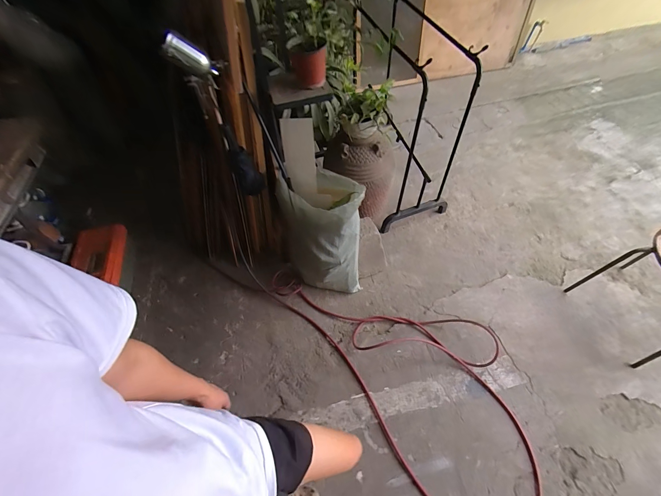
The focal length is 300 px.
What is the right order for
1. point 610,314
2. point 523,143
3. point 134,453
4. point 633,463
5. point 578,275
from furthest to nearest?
point 523,143, point 578,275, point 610,314, point 633,463, point 134,453

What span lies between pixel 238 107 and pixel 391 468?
148.6cm

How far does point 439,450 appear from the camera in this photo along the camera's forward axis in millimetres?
1153

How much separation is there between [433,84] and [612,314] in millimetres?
2027

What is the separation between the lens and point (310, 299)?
1.532m

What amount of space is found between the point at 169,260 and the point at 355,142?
1.280 metres

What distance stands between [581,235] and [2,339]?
229.2cm

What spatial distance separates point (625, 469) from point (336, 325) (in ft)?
3.997

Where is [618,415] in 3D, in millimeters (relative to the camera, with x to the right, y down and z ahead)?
(1178, 688, 1213)

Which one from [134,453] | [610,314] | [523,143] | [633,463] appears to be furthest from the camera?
[523,143]

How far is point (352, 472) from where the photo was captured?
1.129 m

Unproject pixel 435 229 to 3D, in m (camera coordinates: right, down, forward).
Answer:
(0.629, -0.110, 1.780)

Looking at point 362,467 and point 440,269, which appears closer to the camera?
point 362,467

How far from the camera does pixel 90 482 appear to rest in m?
0.200

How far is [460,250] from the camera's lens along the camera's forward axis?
67.12 inches

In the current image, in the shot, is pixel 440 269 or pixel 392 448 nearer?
pixel 392 448

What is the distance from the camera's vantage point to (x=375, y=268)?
159.8cm

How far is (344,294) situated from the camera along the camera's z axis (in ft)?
5.084

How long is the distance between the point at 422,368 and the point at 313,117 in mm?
1166

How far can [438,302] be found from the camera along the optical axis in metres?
1.514

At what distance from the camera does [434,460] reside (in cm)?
113.3

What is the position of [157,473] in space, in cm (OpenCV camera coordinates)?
(-15.4, 20.0, 26.3)
